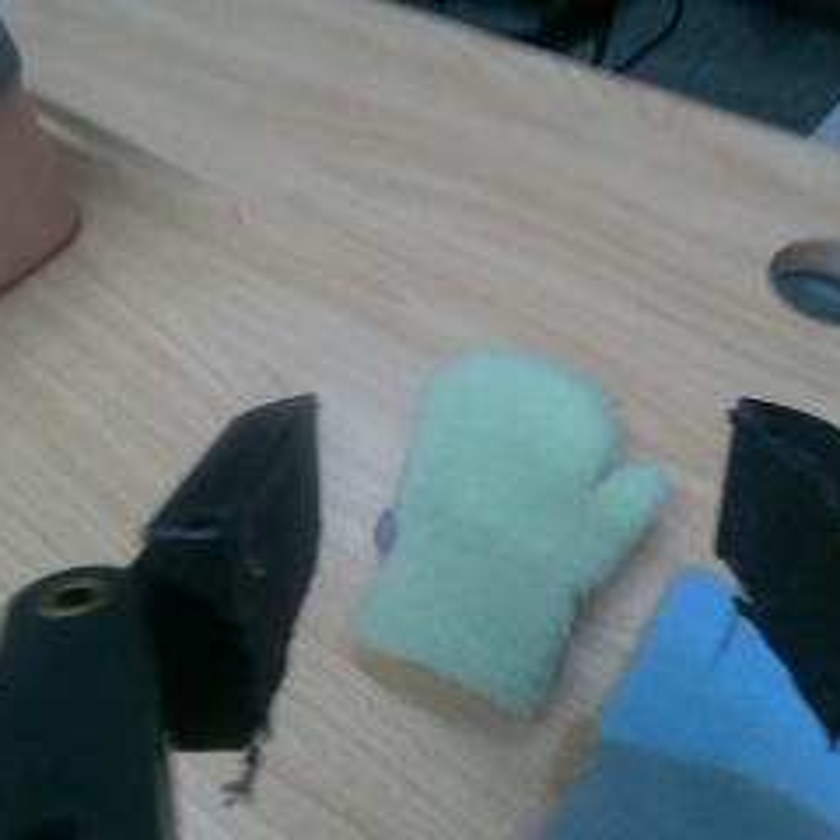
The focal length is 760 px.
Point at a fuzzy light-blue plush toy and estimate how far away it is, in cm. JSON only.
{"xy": [523, 512], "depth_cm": 23.1}
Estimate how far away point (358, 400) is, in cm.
28.5
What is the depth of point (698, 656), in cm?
21.8
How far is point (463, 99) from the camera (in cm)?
39.5
